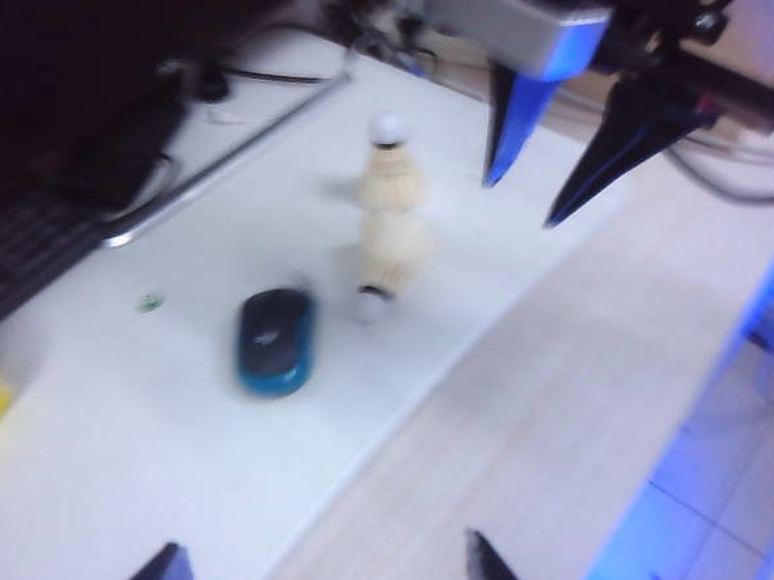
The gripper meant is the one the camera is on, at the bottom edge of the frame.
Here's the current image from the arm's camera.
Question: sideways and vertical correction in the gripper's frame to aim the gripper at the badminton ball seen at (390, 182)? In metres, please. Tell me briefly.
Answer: Go 0.012 metres right and 0.069 metres down.

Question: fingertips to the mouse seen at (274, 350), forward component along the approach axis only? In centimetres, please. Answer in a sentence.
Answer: Along where the gripper points, the separation between its tips and the mouse seen at (274, 350) is 28.9 centimetres.

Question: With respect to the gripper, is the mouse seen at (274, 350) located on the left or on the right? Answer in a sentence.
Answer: Relative to the end effector, the mouse seen at (274, 350) falls on the left.

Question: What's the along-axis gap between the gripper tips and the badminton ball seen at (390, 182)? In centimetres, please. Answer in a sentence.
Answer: The along-axis distance from the fingertips to the badminton ball seen at (390, 182) works out to 44.1 centimetres.

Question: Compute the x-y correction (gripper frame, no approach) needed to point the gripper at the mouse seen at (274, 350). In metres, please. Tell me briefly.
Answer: You'd move 0.070 metres left and 0.145 metres down.

